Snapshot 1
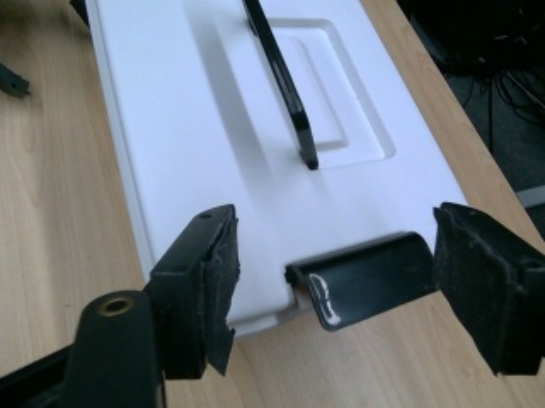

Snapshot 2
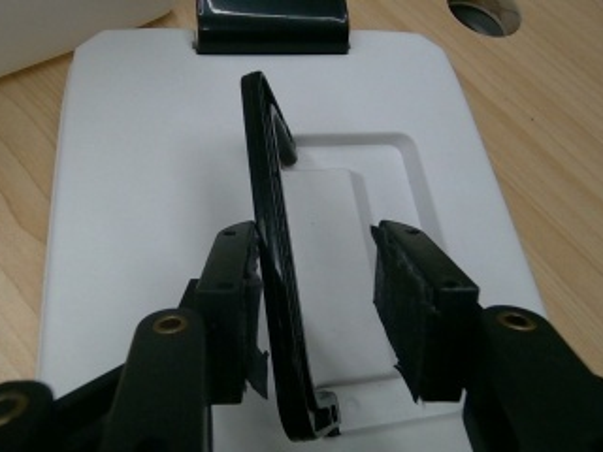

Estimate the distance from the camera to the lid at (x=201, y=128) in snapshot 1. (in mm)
188 millimetres.

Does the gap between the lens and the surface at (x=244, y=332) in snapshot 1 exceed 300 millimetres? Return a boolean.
False

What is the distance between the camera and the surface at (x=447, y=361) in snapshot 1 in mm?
315 millimetres.

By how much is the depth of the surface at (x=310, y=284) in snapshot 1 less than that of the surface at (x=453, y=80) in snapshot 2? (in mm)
39 millimetres.

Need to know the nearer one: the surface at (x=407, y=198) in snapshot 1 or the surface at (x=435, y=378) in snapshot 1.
The surface at (x=407, y=198) in snapshot 1.

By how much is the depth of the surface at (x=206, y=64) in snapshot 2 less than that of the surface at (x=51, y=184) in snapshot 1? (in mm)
138 millimetres.

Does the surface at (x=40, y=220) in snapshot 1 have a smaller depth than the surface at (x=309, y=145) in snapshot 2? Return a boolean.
False

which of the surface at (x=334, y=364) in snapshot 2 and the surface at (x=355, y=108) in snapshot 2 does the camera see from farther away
The surface at (x=355, y=108) in snapshot 2.

